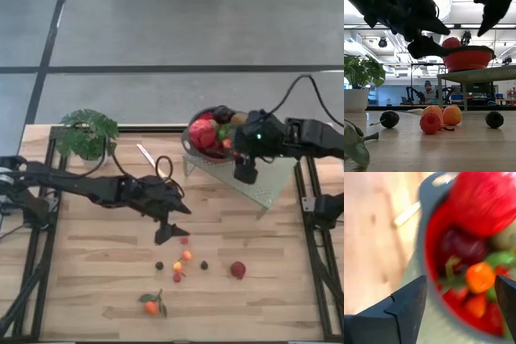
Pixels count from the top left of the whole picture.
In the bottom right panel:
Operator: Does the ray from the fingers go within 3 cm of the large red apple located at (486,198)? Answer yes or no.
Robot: no
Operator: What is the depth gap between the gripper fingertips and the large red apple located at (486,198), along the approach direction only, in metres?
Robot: Something like 0.048 m.
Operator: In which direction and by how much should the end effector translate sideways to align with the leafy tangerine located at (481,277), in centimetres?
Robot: Approximately 2.5 cm right.
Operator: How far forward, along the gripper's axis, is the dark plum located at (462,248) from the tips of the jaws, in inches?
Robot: 2.8 in or so.
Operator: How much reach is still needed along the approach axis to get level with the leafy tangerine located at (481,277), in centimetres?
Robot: About 5.8 cm.
